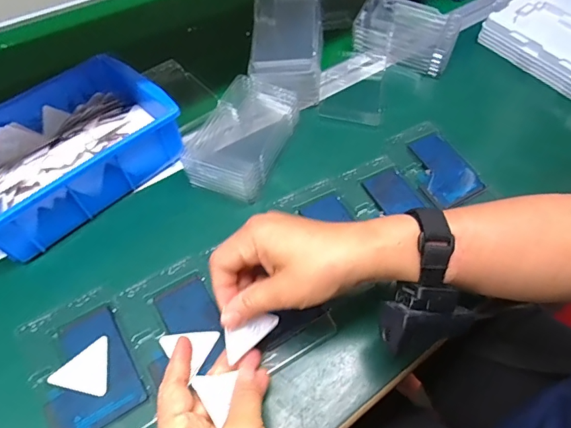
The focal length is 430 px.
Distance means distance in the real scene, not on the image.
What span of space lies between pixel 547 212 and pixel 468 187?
133mm

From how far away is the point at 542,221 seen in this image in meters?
0.305

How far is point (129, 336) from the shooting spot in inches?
14.59

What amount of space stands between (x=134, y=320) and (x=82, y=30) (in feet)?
1.494

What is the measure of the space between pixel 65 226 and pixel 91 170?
0.187 feet

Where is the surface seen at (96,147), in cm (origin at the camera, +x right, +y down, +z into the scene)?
(-18.3, -6.5, 44.8)

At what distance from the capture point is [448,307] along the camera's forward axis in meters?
0.299

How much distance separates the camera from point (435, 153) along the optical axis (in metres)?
0.468

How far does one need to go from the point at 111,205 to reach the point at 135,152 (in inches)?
2.35

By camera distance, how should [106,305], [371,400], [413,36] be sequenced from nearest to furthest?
[371,400] < [106,305] < [413,36]

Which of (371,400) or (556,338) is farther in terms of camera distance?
(556,338)

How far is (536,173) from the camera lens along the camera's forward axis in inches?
18.83

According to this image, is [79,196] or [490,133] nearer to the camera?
[79,196]

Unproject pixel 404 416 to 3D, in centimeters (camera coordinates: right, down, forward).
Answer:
(14.0, 23.6, 49.1)

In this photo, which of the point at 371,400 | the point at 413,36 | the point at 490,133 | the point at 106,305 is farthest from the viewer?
the point at 413,36

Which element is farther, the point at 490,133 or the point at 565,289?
the point at 490,133

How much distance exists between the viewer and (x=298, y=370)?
0.355m

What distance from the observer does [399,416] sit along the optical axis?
0.489 meters

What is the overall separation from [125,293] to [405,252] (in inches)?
9.56

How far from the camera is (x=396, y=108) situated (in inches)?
20.62

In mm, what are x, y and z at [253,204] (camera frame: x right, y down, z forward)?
(-31, -9, 444)

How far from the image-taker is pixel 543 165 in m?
0.487

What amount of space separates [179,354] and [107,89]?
309 mm
